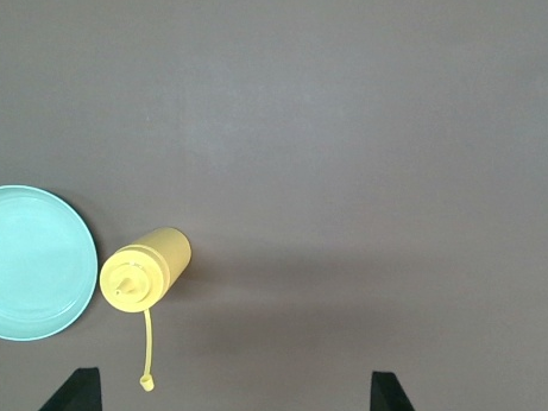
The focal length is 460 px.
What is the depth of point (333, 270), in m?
0.601
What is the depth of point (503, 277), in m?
0.606
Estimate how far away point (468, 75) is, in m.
0.582
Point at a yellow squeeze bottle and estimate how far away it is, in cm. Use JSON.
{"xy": [142, 270], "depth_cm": 42.5}
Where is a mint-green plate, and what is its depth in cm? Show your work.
Location: (18, 258)
Endpoints: (17, 185), (17, 340)
Size in the image = 340 − 185 = 155 px
Actual size ≈ 19.8 cm
Distance = focal length × actual size / size in the image = 460 × 19.8 / 155 = 58.8 cm
